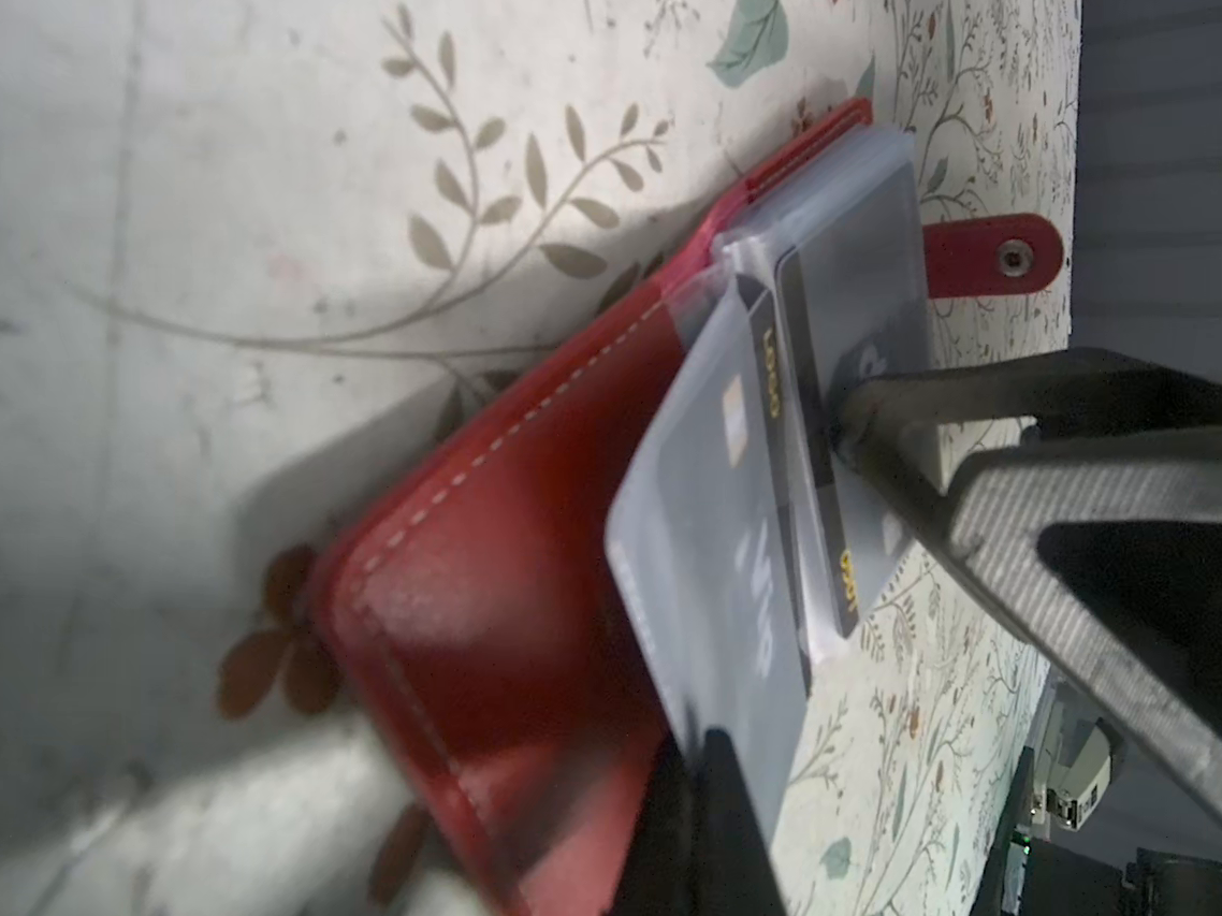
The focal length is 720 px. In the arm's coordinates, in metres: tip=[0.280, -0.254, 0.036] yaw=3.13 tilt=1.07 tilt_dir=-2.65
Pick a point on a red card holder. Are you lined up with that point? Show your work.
Red card holder: pixel (465, 597)
Going straight down, the gripper lands at: (629, 745)
Offset right in the image ≈ -0.026 m
Offset up in the image ≈ 0.027 m
Image right, in the arm's axes = (cos(yaw), sin(yaw)) = (cos(3.13), sin(3.13)) = (-1.000, 0.012)
Image up, in the arm's axes = (-sin(yaw), cos(yaw)) = (-0.012, -1.000)
Move = offset right × image right + offset up × image up = -0.026 × (-1.000, 0.012) + 0.027 × (-0.012, -1.000) = (0.026, -0.027) m
New position = tip + move = (0.280, -0.254) + (0.026, -0.027) = (0.306, -0.281) m
Distance to move = √(0.026² + (-0.027)²) = 0.037 m
Lined up (within 0.02 m)? 0.037 ≥ 0.02, so no
